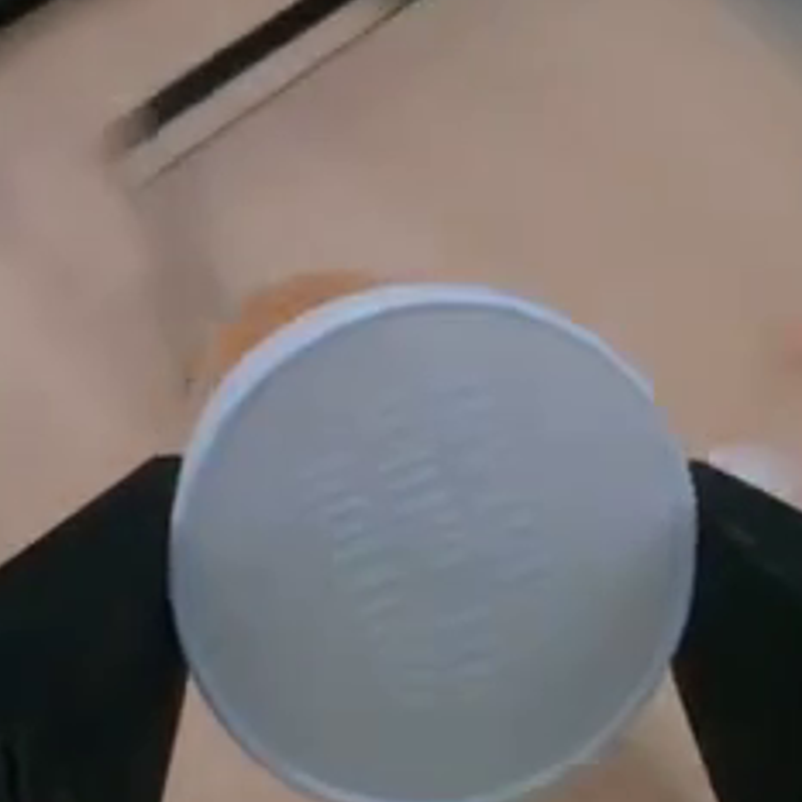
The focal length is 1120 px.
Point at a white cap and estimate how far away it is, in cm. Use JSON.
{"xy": [435, 514], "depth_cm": 9.4}
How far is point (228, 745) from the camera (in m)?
0.41
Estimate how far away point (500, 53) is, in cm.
38.6
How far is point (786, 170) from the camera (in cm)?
34.8
